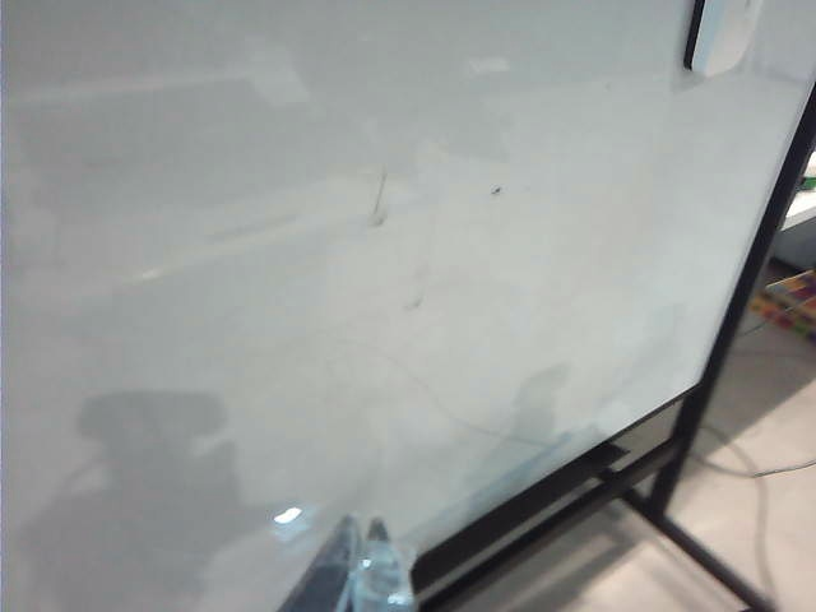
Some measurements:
Operator: how far till the fingertips are even with the whiteboard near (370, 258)
a. 35.1 centimeters
b. 62.8 centimeters
c. 112.3 centimeters
Robot: a.
